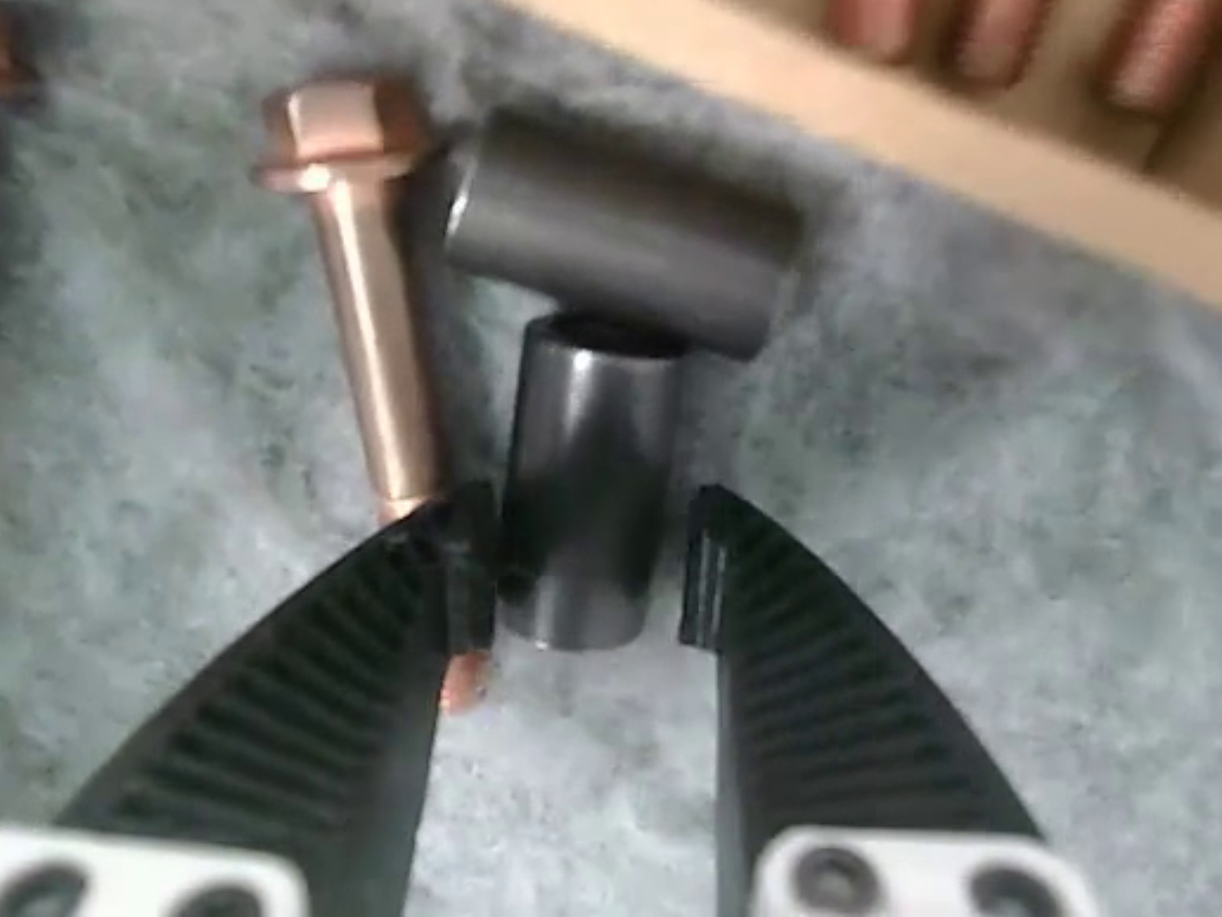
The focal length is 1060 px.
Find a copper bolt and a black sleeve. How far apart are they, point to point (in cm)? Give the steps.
Copper bolt: pixel (372, 304), depth ≈ 11.2 cm
Black sleeve: pixel (590, 467), depth ≈ 10.9 cm
Difference across the image ≈ 2.8 cm
Depth difference = 11.2 - 10.9 = 0.3 cm
Total distance = √(difference across the image² + depth difference²) = √(2.8² + 0.3²) = 2.8 cm
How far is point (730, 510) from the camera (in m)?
0.116
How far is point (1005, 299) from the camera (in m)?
0.117
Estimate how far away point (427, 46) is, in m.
0.115
